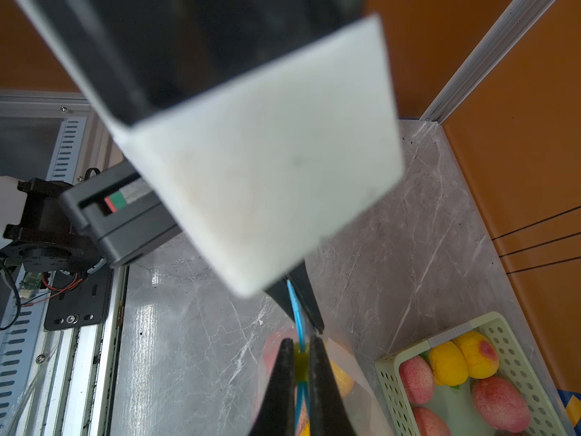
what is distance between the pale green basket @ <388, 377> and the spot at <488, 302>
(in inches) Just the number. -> 10.9
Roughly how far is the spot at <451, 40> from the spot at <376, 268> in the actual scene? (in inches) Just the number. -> 18.5
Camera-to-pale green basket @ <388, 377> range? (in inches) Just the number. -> 13.8
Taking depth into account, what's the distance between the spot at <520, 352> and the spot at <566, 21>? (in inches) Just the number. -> 20.4
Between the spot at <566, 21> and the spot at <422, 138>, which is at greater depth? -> spot at <422, 138>
